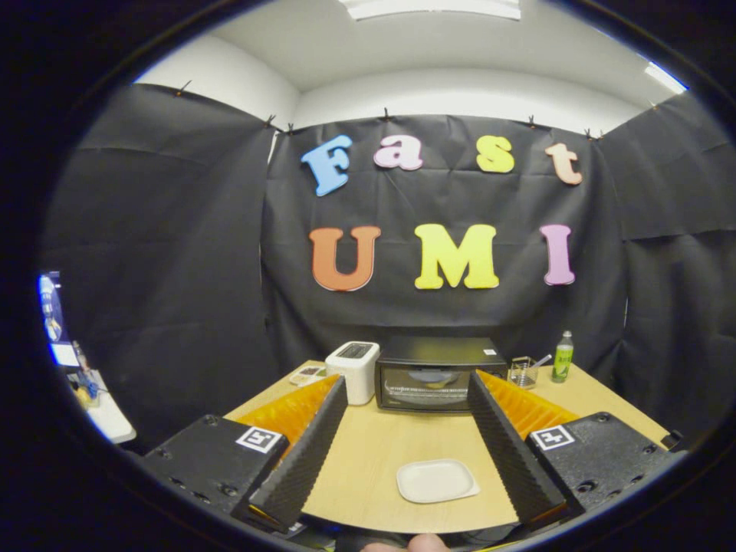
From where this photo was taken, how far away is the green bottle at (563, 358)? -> The camera is 571 millimeters from the green bottle at (563, 358).
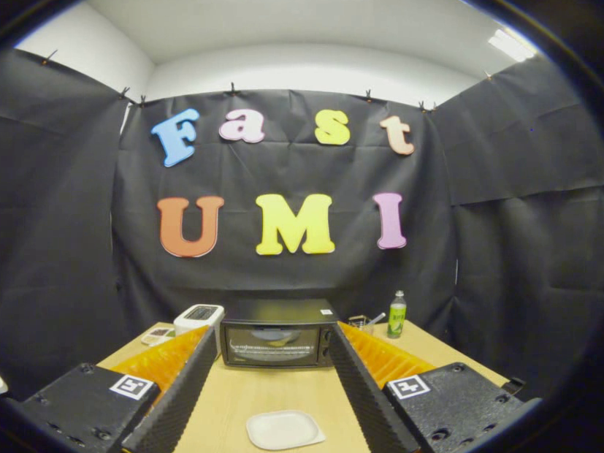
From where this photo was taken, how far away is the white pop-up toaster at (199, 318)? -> The camera is 616 millimeters from the white pop-up toaster at (199, 318).
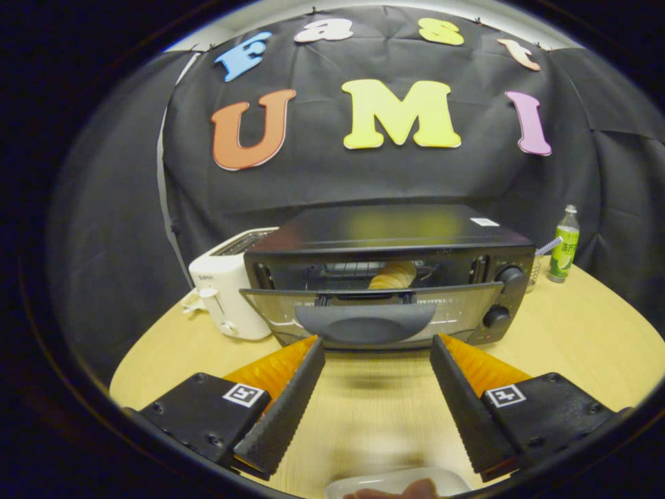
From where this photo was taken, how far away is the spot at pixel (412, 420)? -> The camera is 167 millimeters from the spot at pixel (412, 420).
